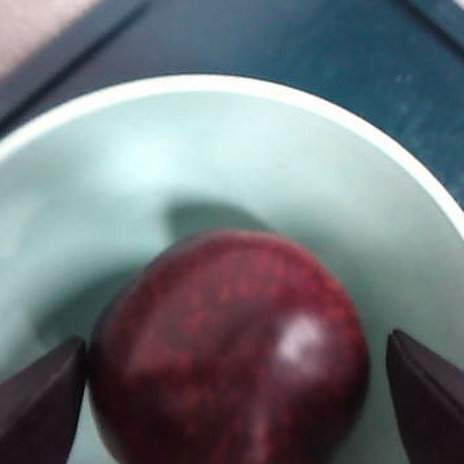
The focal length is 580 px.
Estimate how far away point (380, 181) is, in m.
0.133
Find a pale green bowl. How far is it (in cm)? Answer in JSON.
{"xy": [22, 233], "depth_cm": 13.4}
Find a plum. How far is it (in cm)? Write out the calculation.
Position in the image: (230, 371)
Edge pixels: (130, 287), (330, 457)
Span in the image = sqrt((330 - 130)^2 + (457 - 287)^2) = 262 px
Real span ≈ 4.8 cm
Depth = focal length * real span / span in the image = 580 * 4.8 / 262 = 10.6 cm
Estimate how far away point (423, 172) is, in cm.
12.7
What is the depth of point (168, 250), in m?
0.120
